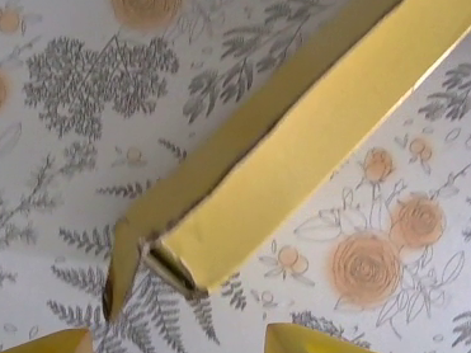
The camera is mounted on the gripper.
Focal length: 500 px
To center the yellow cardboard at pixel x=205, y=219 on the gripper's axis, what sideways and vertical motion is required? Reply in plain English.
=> The gripper is lined up with the yellow cardboard at pixel x=205, y=219 once it moves 7 millimeters to the right and 7 millimeters up.
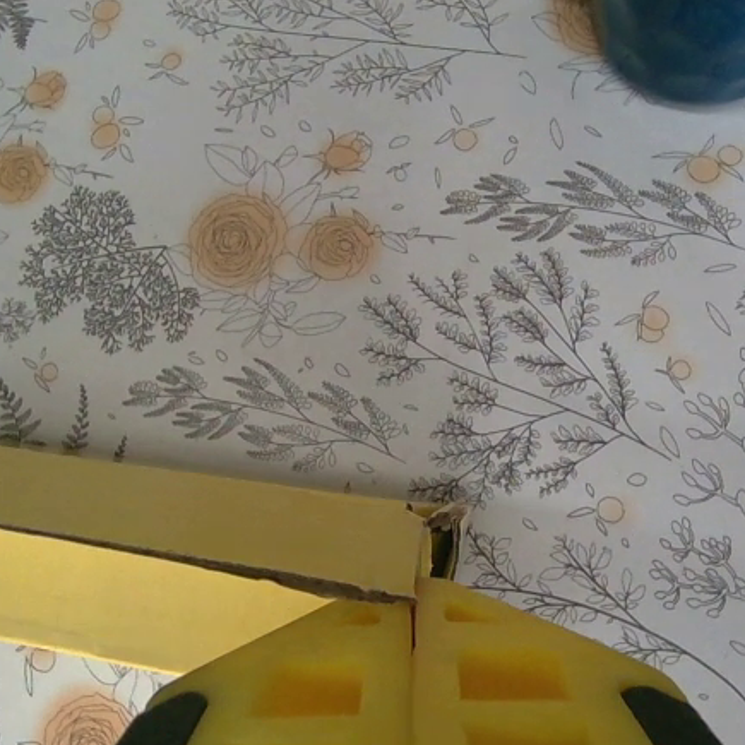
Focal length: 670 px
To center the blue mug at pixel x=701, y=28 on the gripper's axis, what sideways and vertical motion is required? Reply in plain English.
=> The gripper is lined up with the blue mug at pixel x=701, y=28 once it moves 92 millimeters to the right and 79 millimeters up.
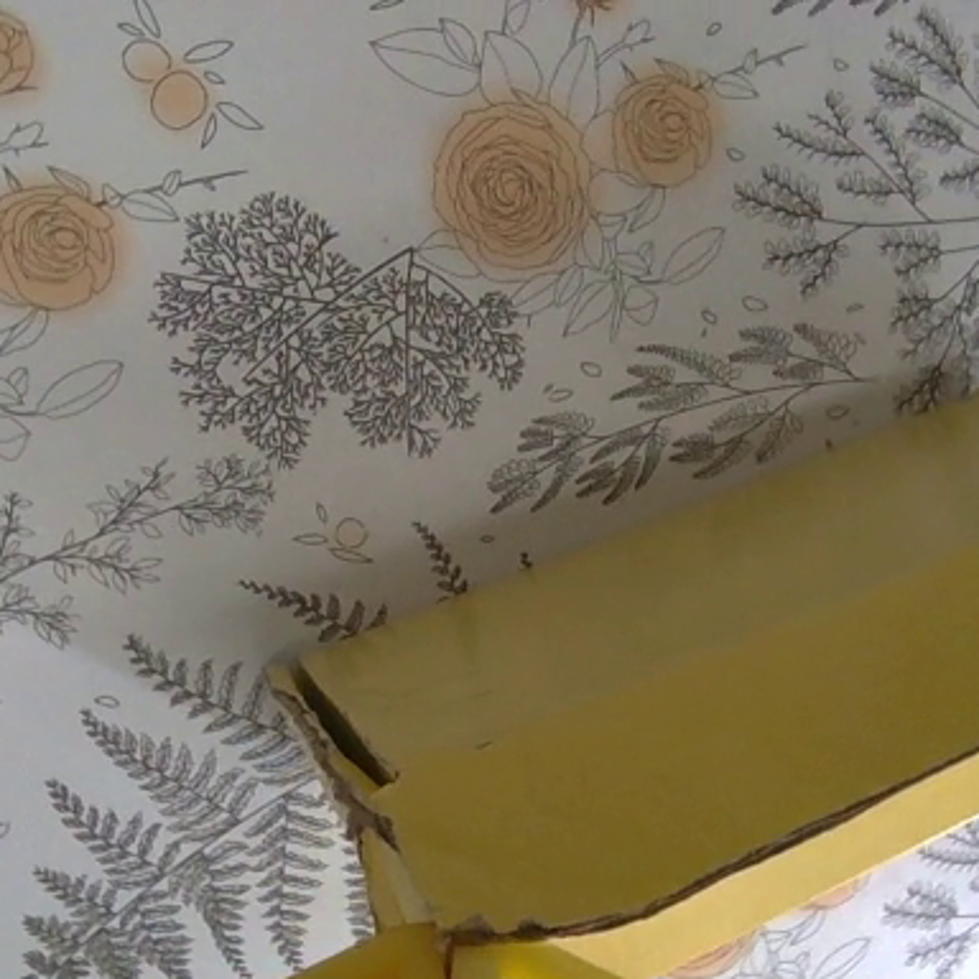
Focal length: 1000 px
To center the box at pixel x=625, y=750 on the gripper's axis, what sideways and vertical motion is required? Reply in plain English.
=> The gripper is lined up with the box at pixel x=625, y=750 once it moves 18 millimeters to the right and 13 millimeters up.
